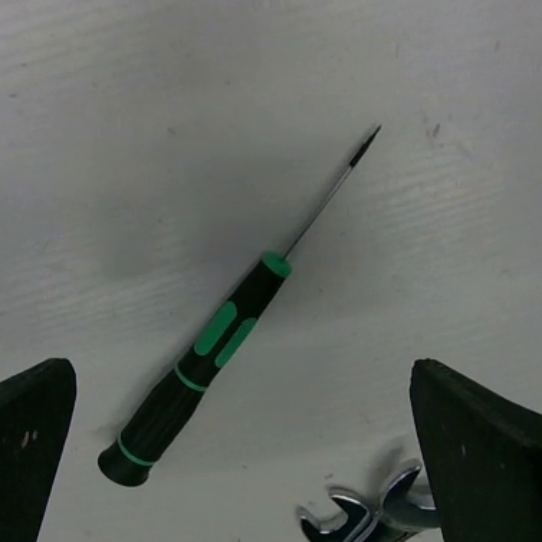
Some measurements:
Q1. Which way does the thin black-and-green screwdriver at (174, 400) travel if it's shoved outward, away from the photo's middle, left or right?
A1. Left.

Q2. A crop window starts centred on the image; to bring it closer to the thin black-and-green screwdriver at (174, 400), should it slide right or left?
A2. Left.

